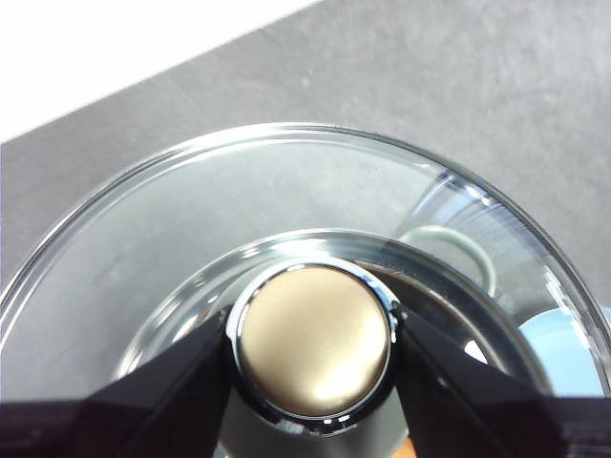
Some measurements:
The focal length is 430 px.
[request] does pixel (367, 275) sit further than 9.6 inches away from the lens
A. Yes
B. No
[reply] B. No
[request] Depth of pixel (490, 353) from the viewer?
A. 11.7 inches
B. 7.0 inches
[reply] B. 7.0 inches
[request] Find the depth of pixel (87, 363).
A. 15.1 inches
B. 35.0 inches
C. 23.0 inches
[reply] A. 15.1 inches
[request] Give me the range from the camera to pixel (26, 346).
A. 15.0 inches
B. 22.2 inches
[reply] A. 15.0 inches
